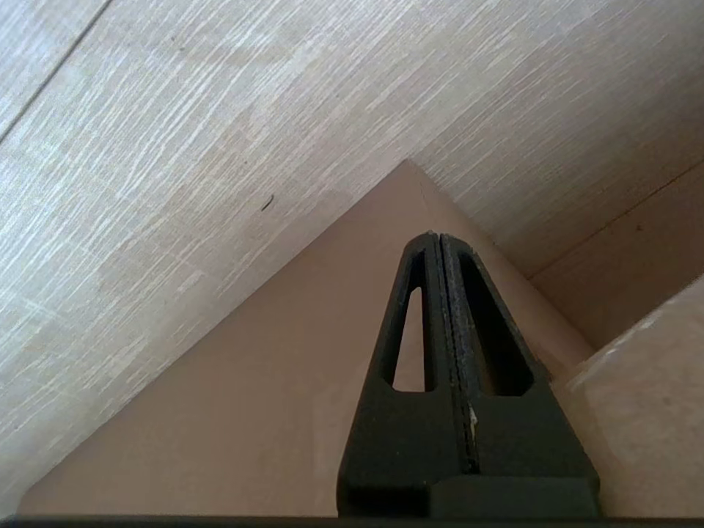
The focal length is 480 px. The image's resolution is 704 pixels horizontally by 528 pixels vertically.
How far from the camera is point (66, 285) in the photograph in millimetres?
226

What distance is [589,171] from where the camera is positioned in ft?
0.747

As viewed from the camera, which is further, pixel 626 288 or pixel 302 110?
pixel 626 288

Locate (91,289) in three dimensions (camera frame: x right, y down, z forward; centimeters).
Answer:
(-11.9, 1.2, 22.9)

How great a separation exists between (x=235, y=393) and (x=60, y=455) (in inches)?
6.18

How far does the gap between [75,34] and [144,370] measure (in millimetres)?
169

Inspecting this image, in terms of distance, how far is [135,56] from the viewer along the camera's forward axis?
17.2cm

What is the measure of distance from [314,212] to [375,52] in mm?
74

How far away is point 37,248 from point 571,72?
23.9 centimetres

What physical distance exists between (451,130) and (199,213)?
116 millimetres

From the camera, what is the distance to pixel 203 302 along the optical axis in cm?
24.5

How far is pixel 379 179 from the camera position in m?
0.217

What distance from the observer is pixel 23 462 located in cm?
29.1

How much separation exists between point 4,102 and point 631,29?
0.239 metres

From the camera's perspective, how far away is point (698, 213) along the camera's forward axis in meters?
0.246

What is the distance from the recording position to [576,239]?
0.833ft

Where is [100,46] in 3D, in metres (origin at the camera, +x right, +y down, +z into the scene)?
(-0.084, -0.073, 0.168)

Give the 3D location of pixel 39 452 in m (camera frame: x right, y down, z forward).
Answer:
(-0.179, 0.109, 0.288)

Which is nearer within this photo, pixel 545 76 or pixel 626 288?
pixel 545 76

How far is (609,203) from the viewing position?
24.2 cm
